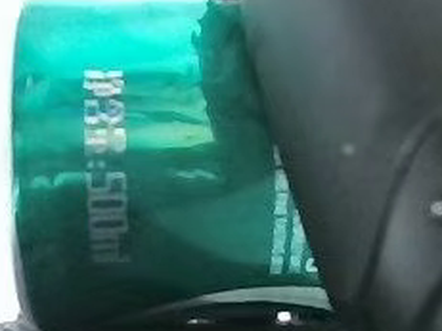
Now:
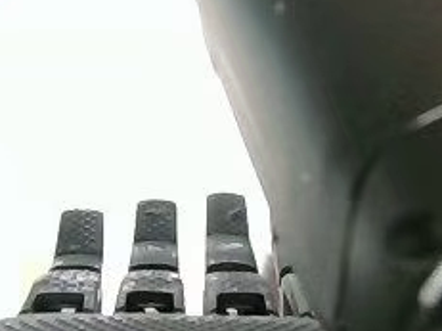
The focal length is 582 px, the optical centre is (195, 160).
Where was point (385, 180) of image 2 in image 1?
on the gripper
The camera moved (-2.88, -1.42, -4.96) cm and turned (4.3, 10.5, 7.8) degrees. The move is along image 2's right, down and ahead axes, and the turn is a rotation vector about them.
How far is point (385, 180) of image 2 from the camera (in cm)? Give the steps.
In image 1: it moves with the camera, so can't triangulate
Depth by eye ≈ 5.2 cm
